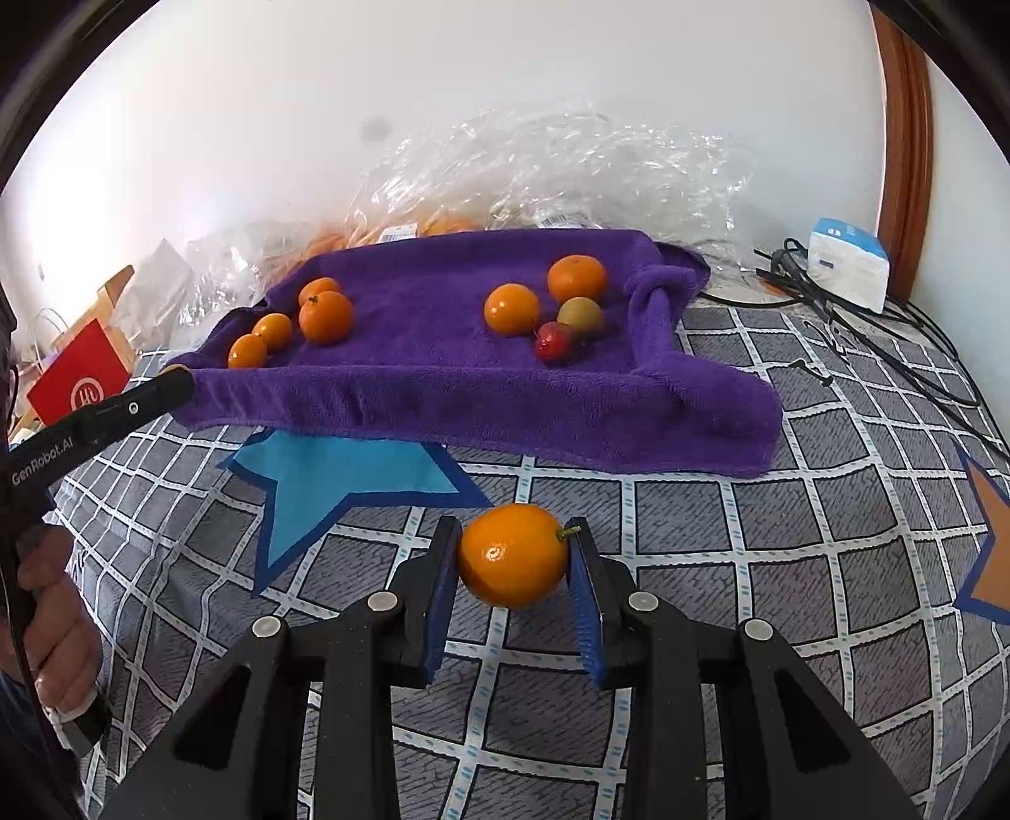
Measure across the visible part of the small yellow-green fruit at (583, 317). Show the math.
Physical span ≈ 2.6 cm
Edges: (564, 303), (600, 330)
Span in the image = √((600 − 564)² + (330 − 303)²) = 45 px
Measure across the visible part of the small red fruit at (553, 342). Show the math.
Physical span ≈ 2.1 cm
Edges: (536, 335), (573, 351)
Span in the image = √((573 − 536)² + (351 − 335)²) = 40 px
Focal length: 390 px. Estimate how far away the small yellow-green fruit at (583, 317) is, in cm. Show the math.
Depth = focal length × physical span ÷ span in the image = 390 × 2.6 ÷ 45 = 22.5 cm
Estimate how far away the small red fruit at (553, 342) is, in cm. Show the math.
Depth = focal length × physical span ÷ span in the image = 390 × 2.1 ÷ 40 = 20.5 cm
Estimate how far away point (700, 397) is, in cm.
13.9
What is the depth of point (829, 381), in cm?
16.6
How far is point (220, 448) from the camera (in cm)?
20.4
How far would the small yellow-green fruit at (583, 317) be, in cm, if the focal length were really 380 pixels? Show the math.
Depth = focal length × physical span ÷ span in the image = 380 × 2.6 ÷ 45 = 22.0 cm
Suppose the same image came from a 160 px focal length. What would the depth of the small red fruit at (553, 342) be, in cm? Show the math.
Depth = focal length × physical span ÷ span in the image = 160 × 2.1 ÷ 40 = 8.4 cm
